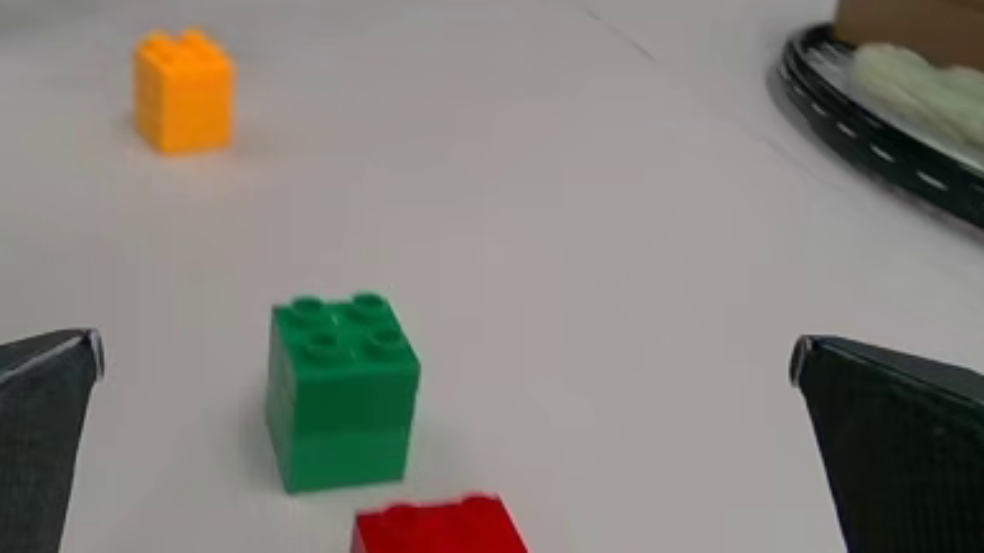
If the picture were gradually cropped from its left side, which of the green cube seen at 341,381 or the small yellow-orange studded plastic brick seen at 183,74 would survive longer?
A. the green cube B. the small yellow-orange studded plastic brick
Answer:
A
If you guide a person facing the camera toward the small yellow-orange studded plastic brick seen at 183,74 by clock directions, with 12 straight ahead, is it closer to 9 o'clock or 3 o'clock?
A. 3 o'clock B. 9 o'clock
Answer:
A
Would the green cube seen at 341,381 need a longer hook than the small yellow-orange studded plastic brick seen at 183,74 to pull it in to the camera?
A. yes B. no
Answer:
B
Which side should I shove the green cube seen at 341,381 from, left or right, so it slides out of the frame across the closer side edge?
A. right B. left
Answer:
A
